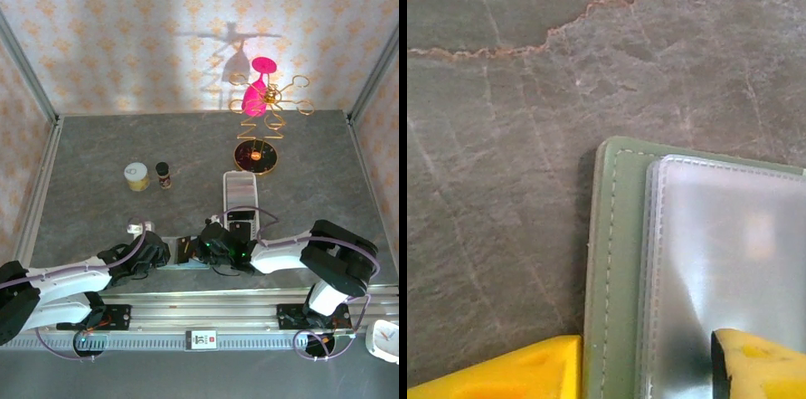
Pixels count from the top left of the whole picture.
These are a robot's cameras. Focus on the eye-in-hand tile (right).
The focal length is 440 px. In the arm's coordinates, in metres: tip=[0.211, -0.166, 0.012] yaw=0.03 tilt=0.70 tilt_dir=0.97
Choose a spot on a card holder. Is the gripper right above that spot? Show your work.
Card holder: pixel (613, 292)
Spot straight below the gripper: (652, 353)
Gap right in the picture ≈ -0.009 m
Gap up in the picture ≈ 0.013 m
Picture right, in the arm's axes = (cos(yaw), sin(yaw)) = (cos(0.03), sin(0.03)) = (1.000, 0.030)
Picture up, in the arm's axes = (-sin(yaw), cos(yaw)) = (-0.030, 1.000)
Move = gap right × picture right + gap up × picture up = -0.009 × (1.000, 0.030) + 0.013 × (-0.030, 1.000) = (-0.009, 0.013) m
Target = tip + move = (0.211, -0.166) + (-0.009, 0.013) = (0.202, -0.153) m
Length of the move = √((-0.009)² + 0.013²) = 0.016 m
Lined up (within 0.02 m)? 0.016 < 0.02, so yes
